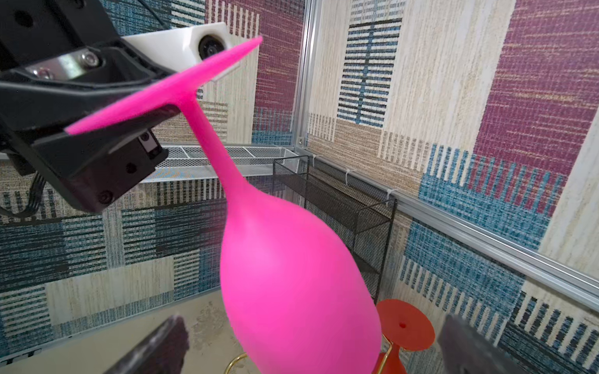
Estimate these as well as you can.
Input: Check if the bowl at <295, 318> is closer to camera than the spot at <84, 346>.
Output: yes
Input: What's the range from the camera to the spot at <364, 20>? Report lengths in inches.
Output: 24.1 in
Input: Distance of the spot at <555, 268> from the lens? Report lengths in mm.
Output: 345 mm
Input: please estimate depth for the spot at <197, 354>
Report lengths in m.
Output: 0.604 m
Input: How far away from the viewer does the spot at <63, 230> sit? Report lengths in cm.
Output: 59.9 cm
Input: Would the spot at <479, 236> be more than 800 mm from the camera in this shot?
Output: no
